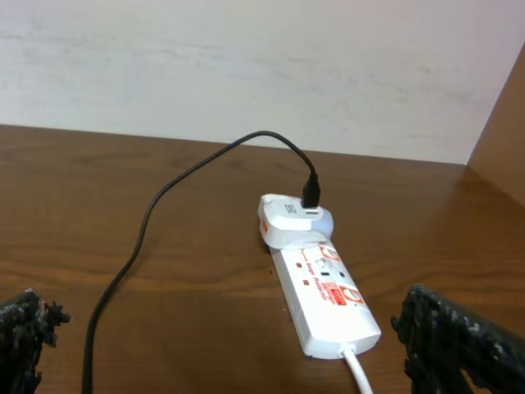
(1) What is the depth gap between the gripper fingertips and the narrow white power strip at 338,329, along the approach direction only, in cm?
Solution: ~13.7 cm.
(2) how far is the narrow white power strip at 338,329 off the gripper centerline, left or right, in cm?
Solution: Right: 9.6 cm.
